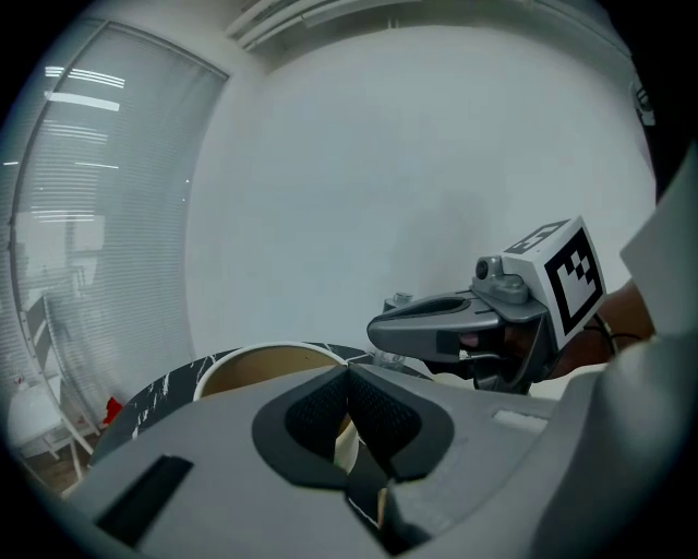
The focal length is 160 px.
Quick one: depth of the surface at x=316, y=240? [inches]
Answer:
~26.7 in.
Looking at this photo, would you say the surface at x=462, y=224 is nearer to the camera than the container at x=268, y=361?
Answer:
No.
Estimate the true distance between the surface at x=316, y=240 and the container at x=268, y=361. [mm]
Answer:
~541 mm.
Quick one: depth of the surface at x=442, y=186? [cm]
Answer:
~49.4 cm.
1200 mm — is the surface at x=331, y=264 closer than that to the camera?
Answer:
Yes.
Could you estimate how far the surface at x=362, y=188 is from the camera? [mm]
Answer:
~596 mm.
